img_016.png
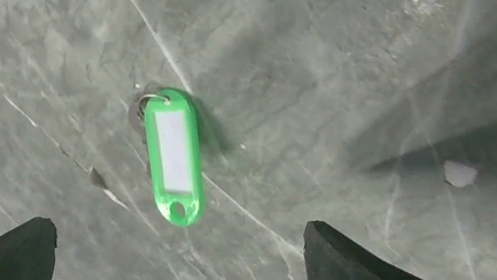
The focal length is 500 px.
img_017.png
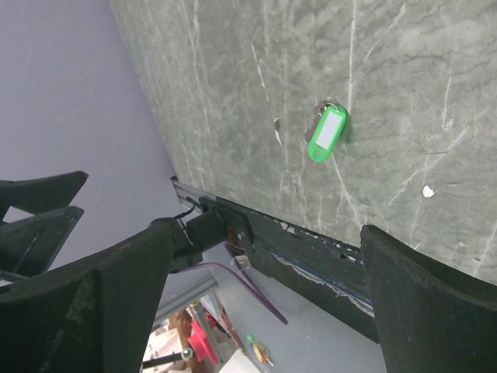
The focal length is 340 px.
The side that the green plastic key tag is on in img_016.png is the left.
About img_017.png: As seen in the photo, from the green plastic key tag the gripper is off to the left.
